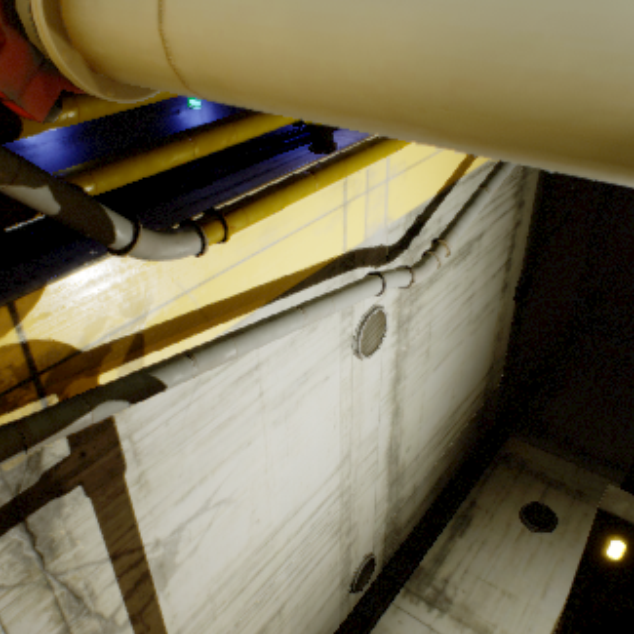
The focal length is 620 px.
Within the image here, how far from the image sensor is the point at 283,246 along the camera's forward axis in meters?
6.73

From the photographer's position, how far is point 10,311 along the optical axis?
4.43 meters

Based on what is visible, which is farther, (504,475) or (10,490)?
(504,475)

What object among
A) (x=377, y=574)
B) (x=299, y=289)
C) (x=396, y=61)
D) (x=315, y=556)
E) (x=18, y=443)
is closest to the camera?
(x=396, y=61)

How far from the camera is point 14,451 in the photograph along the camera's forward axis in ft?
14.0

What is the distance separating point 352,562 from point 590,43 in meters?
11.5

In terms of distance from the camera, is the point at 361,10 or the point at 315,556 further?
the point at 315,556

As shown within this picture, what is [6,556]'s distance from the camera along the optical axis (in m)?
5.10

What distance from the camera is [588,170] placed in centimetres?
135

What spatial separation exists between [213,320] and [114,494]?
1872 mm

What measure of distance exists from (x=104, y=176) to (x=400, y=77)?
379cm

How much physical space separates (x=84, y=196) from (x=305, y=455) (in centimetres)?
541

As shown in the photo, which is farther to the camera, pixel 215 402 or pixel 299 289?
pixel 299 289

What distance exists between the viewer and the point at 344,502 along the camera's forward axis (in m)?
10.3

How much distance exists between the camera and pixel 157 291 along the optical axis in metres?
5.48

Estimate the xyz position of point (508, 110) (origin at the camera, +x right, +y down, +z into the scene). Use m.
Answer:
(0.41, -0.44, 1.32)

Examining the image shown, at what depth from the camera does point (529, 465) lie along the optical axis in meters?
15.7

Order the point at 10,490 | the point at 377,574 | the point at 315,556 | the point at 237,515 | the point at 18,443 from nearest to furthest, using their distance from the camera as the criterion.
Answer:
the point at 18,443
the point at 10,490
the point at 237,515
the point at 315,556
the point at 377,574

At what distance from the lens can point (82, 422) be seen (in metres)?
4.62

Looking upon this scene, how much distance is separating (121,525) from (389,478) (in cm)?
653

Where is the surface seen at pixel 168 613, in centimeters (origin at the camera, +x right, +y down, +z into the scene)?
(-171, 343, 722)

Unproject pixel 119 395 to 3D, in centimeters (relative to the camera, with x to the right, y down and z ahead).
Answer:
(-152, 61, 486)

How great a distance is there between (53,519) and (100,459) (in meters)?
0.61
